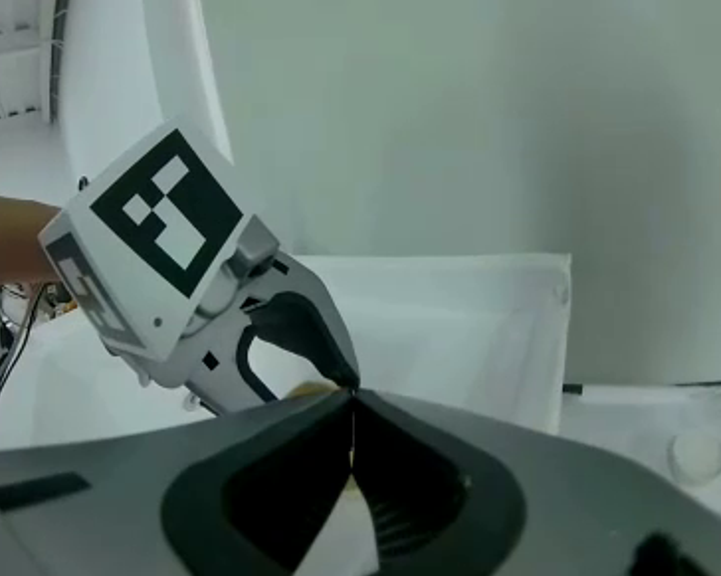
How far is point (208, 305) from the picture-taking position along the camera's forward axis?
0.14 metres

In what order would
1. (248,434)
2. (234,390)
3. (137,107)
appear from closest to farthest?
(248,434) < (234,390) < (137,107)

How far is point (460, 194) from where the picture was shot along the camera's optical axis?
480 mm

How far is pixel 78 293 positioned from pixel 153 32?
0.85 meters

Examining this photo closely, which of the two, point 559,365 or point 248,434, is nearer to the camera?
point 248,434

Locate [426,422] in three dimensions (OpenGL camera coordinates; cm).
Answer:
(2.0, -4.0, -8.6)

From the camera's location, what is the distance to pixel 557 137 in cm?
35.8

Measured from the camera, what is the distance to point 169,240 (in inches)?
4.12

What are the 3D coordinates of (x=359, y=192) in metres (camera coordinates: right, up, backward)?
(-0.001, 0.192, -0.583)

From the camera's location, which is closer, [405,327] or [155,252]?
[155,252]

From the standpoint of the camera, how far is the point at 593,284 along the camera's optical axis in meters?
0.43

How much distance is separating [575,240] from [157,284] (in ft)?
1.74

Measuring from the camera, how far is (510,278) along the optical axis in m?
0.28

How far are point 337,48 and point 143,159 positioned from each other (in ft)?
1.76

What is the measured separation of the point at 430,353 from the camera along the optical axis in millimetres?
283

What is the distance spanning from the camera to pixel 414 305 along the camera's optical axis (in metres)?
0.35

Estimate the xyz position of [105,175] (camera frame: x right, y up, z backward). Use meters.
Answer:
(-0.092, 0.037, -0.082)

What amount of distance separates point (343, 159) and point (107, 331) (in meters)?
0.54

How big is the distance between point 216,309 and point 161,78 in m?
0.79

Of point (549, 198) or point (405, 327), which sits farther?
point (549, 198)

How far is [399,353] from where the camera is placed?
0.974 feet

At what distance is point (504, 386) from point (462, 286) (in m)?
0.13

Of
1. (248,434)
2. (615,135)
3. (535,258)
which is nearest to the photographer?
(248,434)
